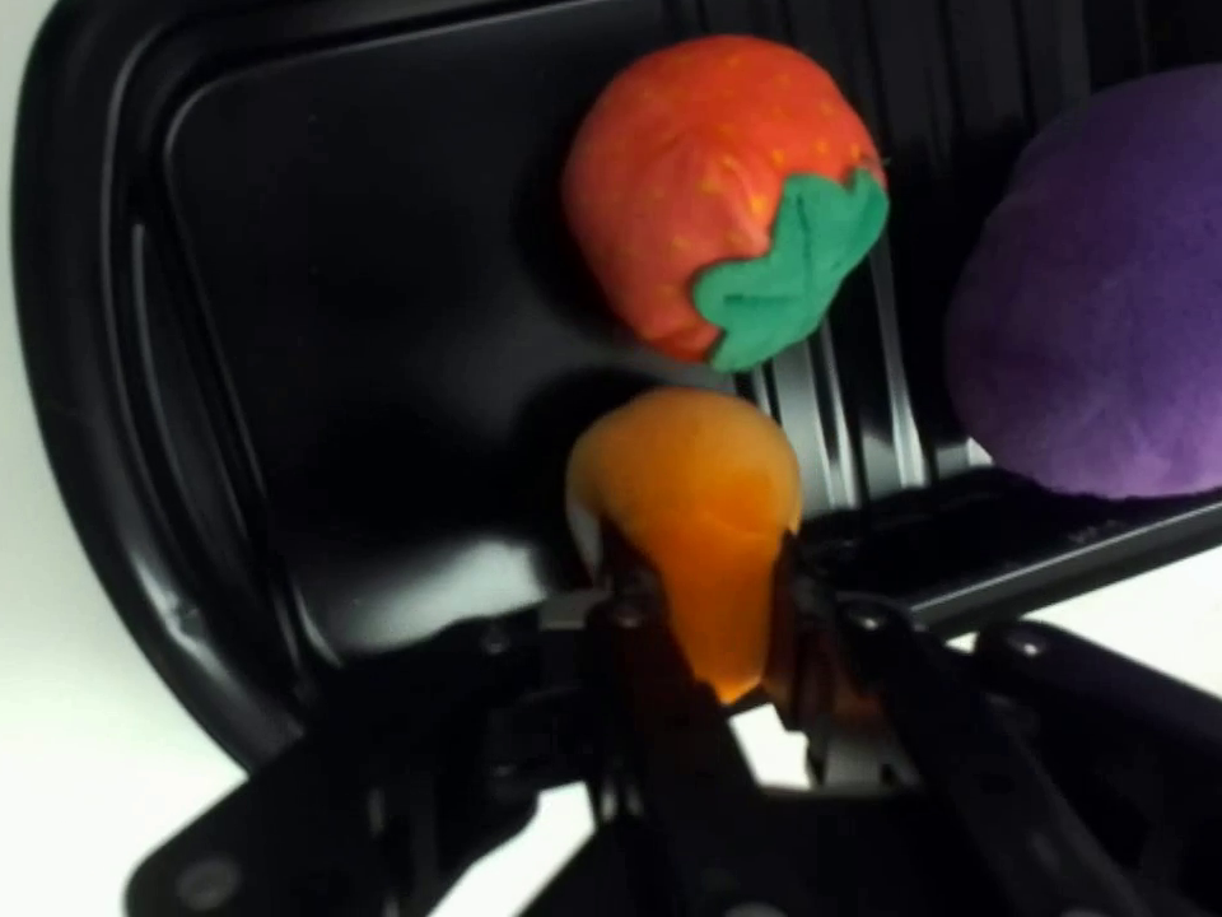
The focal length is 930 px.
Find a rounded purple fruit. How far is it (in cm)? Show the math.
Position in the image: (1161, 280)
Opposite edges: (1135, 80), (1135, 497)
Size in pixels = 497 − 80 = 417 px
True size ≈ 7.4 cm
Distance from the camera = focal length × true size / size in pixels = 930 × 7.4 / 417 = 16.5 cm
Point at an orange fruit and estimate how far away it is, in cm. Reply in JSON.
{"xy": [690, 447], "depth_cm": 15.6}
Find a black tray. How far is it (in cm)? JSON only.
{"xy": [373, 243], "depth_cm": 17.7}
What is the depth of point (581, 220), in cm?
15.6
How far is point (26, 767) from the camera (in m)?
0.182
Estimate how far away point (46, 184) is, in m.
0.140
